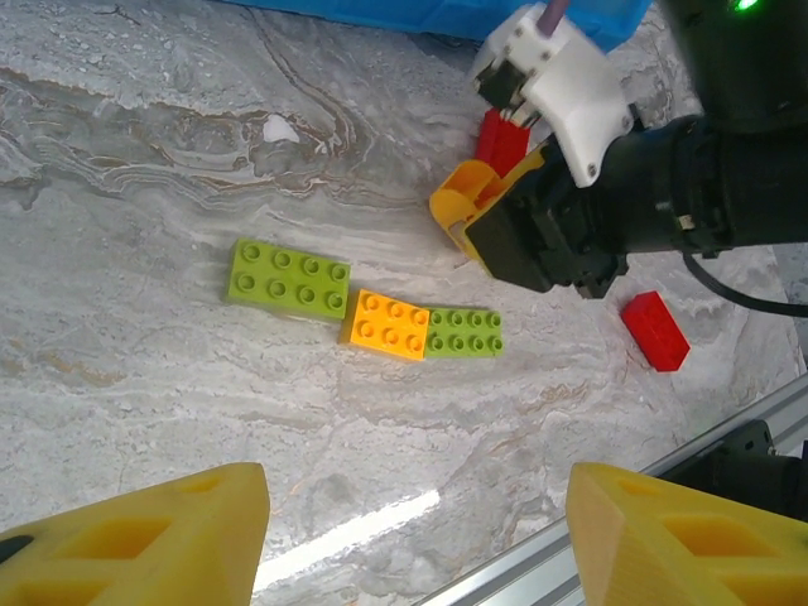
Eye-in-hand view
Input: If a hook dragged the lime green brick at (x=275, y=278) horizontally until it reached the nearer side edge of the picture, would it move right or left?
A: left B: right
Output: A
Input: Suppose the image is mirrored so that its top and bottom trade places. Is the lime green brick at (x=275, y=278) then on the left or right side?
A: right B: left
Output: B
